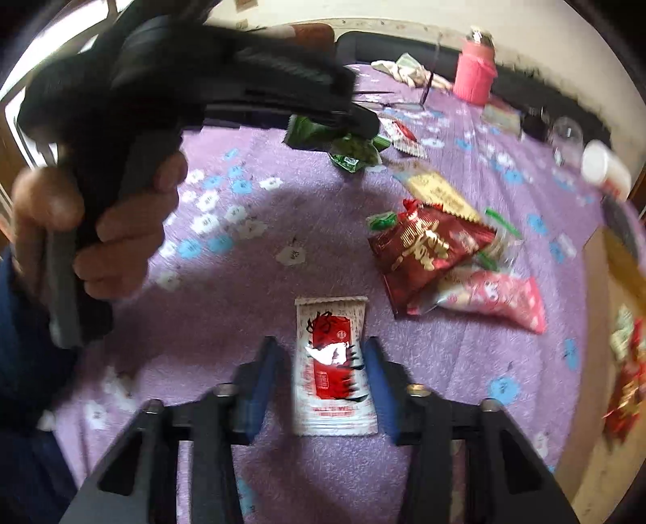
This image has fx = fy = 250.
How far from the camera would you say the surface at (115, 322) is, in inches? Depth: 5.5 in.
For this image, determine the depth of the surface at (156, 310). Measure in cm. I'd estimate 14.4 cm.
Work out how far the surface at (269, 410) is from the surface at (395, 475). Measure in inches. Estimated: 2.8 in.
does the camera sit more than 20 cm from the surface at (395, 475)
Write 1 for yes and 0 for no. 0
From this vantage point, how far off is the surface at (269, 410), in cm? Looks like 11.0 cm.
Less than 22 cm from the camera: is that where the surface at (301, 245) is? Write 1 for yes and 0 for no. 1
